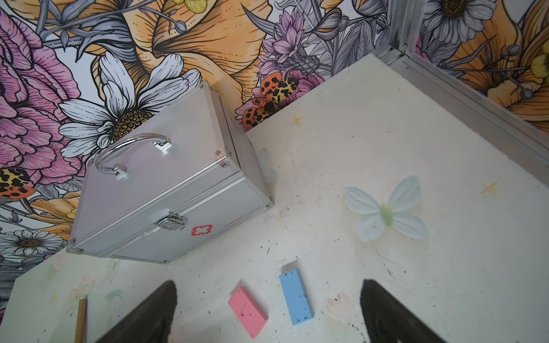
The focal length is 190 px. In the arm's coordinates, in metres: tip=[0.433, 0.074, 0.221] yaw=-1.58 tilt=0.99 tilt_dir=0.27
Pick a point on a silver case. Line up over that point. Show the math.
Silver case: pixel (166, 184)
Spot straight below the gripper: (323, 287)
Offset right in the image: about -0.153 m
Offset up in the image: about 0.106 m
Image right, in the arm's axes = (cos(yaw), sin(yaw)) = (cos(-1.58), sin(-1.58)) = (-0.009, -1.000)
Image up, in the arm's axes = (-sin(yaw), cos(yaw)) = (1.000, -0.009)
Move = offset right * image right + offset up * image up = -0.153 * (-0.009, -1.000) + 0.106 * (1.000, -0.009) = (0.107, 0.152) m
New position = tip + move = (0.433, 0.074) + (0.107, 0.152) = (0.540, 0.226) m
Distance to move = sqrt(0.107^2 + 0.152^2) = 0.186 m
Lined up to begin with (within 0.02 m)? 0.186 >= 0.02, so no
